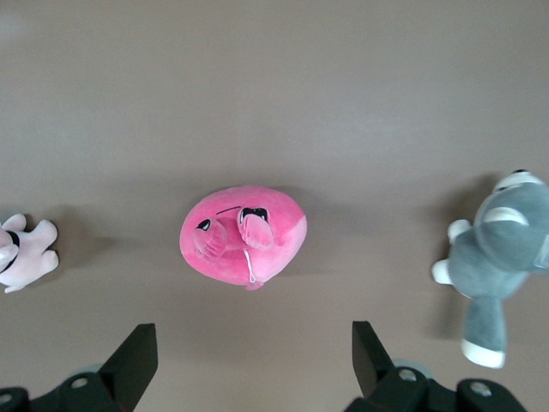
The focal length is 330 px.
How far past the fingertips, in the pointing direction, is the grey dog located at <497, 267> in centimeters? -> 27.7
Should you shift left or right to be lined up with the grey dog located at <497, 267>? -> right
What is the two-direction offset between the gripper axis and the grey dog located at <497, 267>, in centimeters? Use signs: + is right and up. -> [31.5, -5.5]
